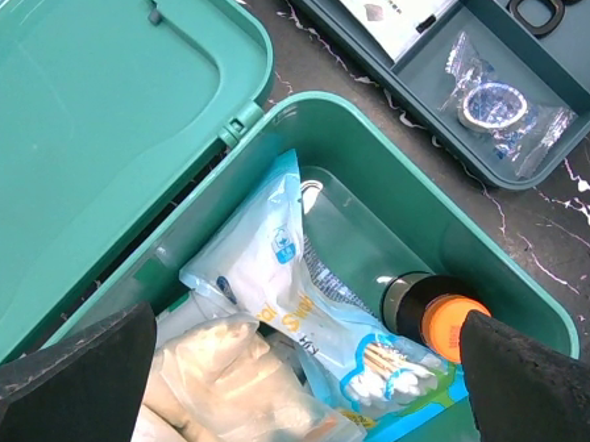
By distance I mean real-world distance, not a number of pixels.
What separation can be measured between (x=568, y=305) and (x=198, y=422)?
234 millimetres

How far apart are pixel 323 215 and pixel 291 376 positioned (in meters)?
0.106

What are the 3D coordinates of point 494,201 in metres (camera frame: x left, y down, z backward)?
(-0.125, -0.012, -0.321)

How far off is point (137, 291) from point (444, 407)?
0.527 feet

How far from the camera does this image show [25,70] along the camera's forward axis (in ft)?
0.844

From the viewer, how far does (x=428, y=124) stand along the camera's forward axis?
0.306 m

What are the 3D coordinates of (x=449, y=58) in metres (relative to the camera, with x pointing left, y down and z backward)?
(-0.095, -0.100, -0.321)

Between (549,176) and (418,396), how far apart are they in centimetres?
16.7

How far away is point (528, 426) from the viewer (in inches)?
3.83

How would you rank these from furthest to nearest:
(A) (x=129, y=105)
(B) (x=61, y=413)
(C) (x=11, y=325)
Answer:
1. (A) (x=129, y=105)
2. (C) (x=11, y=325)
3. (B) (x=61, y=413)

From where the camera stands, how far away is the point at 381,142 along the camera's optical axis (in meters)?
0.198

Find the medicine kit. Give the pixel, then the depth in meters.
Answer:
(57, 130), 0.248 meters

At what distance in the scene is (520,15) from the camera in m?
0.326

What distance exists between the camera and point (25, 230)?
239 mm

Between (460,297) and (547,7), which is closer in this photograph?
(460,297)

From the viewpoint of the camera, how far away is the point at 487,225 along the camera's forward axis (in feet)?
1.053

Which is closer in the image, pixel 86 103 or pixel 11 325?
pixel 11 325

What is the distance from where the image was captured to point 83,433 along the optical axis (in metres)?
0.104
